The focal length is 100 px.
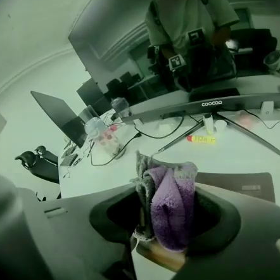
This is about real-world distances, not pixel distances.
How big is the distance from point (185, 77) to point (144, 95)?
117 millimetres

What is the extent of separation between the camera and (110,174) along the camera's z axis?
1.207 feet

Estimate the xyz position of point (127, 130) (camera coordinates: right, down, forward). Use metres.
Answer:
(-0.072, -0.052, 0.563)

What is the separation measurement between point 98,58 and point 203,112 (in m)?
0.369

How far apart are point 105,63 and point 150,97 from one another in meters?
0.153

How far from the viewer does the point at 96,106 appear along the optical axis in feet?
3.066

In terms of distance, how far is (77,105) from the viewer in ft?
7.841

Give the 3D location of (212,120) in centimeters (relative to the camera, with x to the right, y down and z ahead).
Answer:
(18.5, -4.9, 19.7)

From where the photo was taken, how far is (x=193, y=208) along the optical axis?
0.217 feet

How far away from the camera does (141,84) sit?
21.5 centimetres

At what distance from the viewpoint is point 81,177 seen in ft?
1.605

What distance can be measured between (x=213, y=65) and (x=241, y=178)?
0.724ft

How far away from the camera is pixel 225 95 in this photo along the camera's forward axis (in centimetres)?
12.8

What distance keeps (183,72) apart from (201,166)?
0.209m

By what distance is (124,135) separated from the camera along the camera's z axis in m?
0.541

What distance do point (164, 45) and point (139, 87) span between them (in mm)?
117

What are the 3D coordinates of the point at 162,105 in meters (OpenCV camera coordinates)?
(0.056, -0.090, 0.234)

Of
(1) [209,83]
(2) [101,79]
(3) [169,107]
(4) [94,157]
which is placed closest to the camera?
(1) [209,83]

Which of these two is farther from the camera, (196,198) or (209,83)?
(209,83)

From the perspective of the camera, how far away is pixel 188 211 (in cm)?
6.5

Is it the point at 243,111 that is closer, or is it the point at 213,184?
the point at 213,184

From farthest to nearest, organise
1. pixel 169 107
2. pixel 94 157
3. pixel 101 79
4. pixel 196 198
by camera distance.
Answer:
pixel 94 157, pixel 101 79, pixel 169 107, pixel 196 198

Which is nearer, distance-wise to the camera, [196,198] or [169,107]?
[196,198]
